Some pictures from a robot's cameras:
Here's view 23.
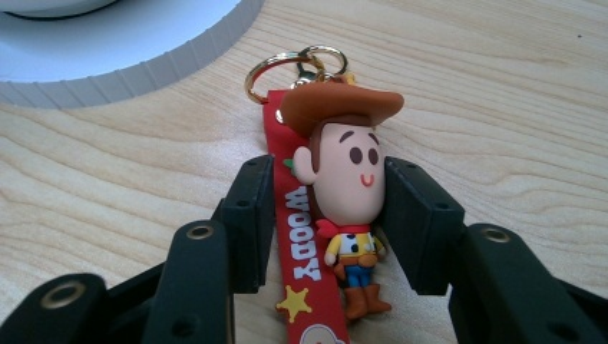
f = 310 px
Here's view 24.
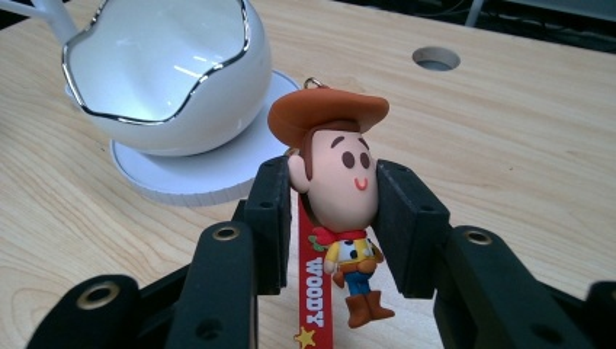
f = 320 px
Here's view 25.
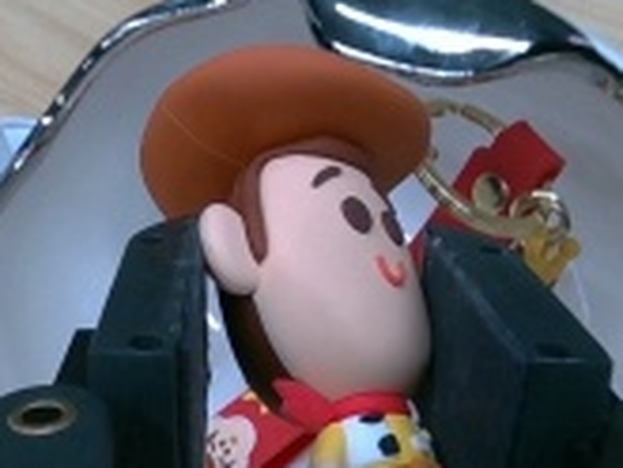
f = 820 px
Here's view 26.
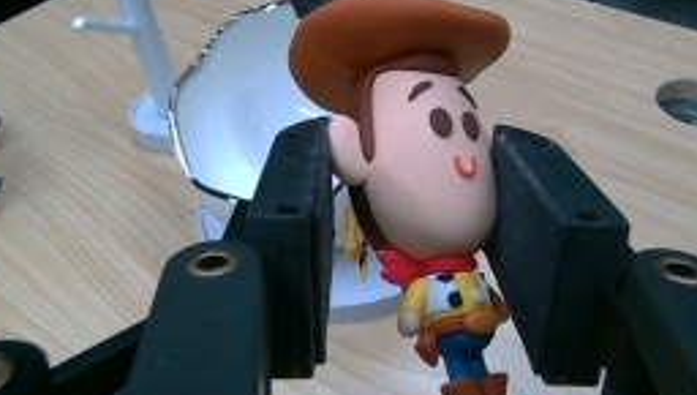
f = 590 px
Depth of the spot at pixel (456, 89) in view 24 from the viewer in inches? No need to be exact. about 12 in
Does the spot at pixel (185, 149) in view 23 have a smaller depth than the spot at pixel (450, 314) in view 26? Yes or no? no
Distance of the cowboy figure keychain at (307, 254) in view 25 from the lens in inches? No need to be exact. about 4 in
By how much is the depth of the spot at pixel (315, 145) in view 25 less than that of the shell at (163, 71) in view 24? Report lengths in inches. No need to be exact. 5 in
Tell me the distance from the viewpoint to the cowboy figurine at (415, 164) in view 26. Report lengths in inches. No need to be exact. about 4 in
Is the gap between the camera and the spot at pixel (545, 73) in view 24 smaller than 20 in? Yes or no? yes
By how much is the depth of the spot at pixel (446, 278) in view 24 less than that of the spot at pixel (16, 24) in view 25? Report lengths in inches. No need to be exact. 10 in
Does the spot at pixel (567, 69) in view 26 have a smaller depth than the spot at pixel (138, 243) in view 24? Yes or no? no
